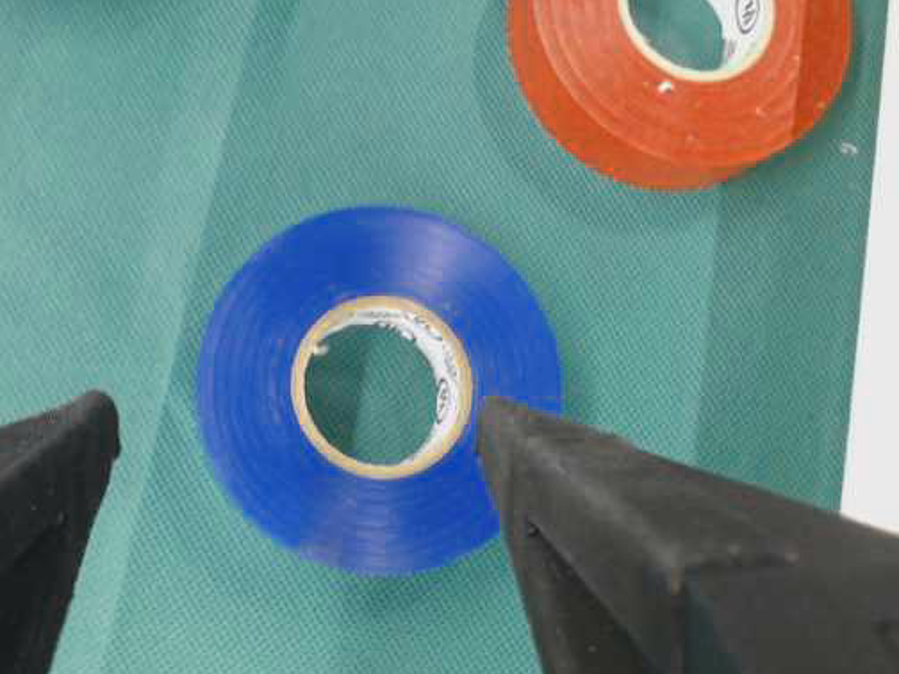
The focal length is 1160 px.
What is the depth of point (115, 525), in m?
0.239
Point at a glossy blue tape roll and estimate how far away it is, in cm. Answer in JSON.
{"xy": [402, 270], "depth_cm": 23.6}
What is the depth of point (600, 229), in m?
0.263
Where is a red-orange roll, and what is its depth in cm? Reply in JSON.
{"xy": [651, 122], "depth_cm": 24.8}
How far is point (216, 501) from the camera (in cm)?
24.2
